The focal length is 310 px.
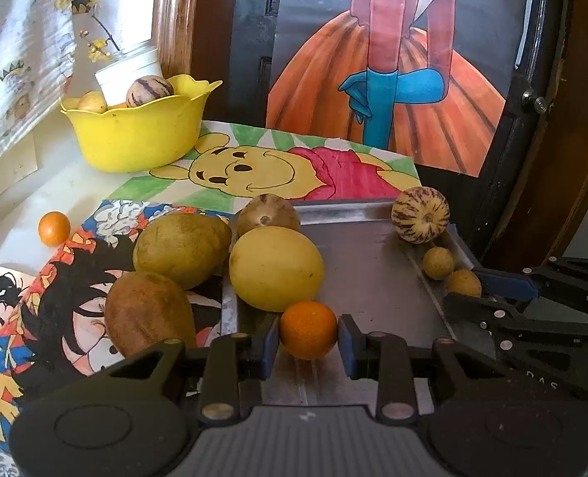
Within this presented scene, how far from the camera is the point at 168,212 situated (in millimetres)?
282

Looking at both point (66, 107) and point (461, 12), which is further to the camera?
point (461, 12)

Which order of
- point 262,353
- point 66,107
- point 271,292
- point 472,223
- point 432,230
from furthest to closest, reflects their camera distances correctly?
point 472,223 → point 66,107 → point 432,230 → point 271,292 → point 262,353

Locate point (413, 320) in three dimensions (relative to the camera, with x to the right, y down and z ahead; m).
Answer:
(0.085, 0.058, 0.201)

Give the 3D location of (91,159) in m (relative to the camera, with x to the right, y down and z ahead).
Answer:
(-0.251, -0.100, 0.310)

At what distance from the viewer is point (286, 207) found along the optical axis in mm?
235

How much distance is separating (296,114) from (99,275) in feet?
1.957

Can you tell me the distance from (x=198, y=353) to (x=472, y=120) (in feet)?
2.675

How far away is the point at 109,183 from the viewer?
12.66 inches

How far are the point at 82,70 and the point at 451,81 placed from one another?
747 mm

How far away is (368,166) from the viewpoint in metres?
0.430

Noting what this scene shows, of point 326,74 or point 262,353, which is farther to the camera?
point 326,74

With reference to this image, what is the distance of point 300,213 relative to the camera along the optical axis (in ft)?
0.927

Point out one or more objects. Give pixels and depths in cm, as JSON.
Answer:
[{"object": "metal tray", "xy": [371, 259], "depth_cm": 25.0}, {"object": "yellow bowl", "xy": [139, 131], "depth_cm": 28.8}, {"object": "large yellow fruit", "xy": [276, 267], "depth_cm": 17.6}]

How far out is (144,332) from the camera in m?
0.131

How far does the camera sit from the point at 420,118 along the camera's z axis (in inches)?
26.11

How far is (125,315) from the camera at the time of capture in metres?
0.134
